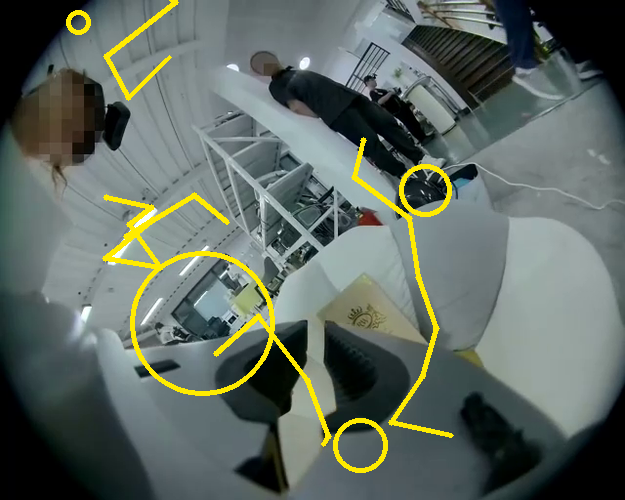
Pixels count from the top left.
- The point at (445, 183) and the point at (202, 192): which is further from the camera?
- The point at (202, 192)
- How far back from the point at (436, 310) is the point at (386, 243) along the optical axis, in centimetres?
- Approx. 11.0 centimetres
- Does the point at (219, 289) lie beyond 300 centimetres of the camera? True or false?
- True
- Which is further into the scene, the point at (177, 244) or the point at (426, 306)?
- The point at (177, 244)
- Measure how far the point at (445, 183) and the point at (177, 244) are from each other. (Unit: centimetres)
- Approx. 516.0 centimetres
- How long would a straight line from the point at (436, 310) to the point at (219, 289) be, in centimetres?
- Approx. 621.2 centimetres
